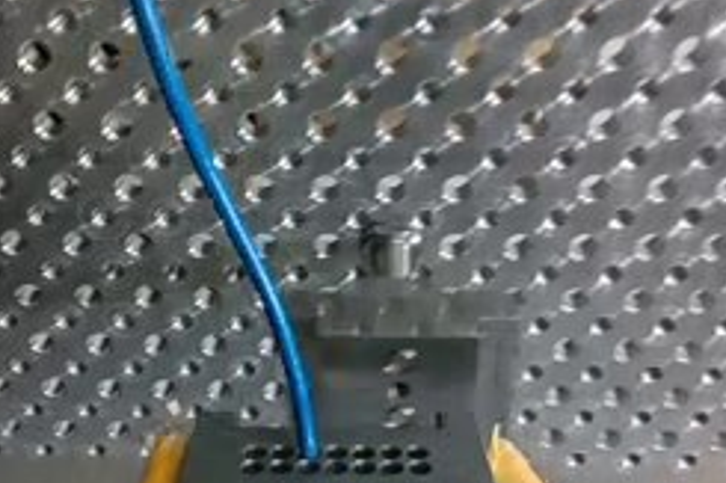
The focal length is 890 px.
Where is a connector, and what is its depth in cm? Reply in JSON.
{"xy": [336, 475], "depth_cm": 11.5}
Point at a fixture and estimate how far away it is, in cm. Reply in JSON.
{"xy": [410, 351], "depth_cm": 16.1}
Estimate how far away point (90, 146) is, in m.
0.267
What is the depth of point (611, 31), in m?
0.240
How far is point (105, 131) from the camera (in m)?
0.264
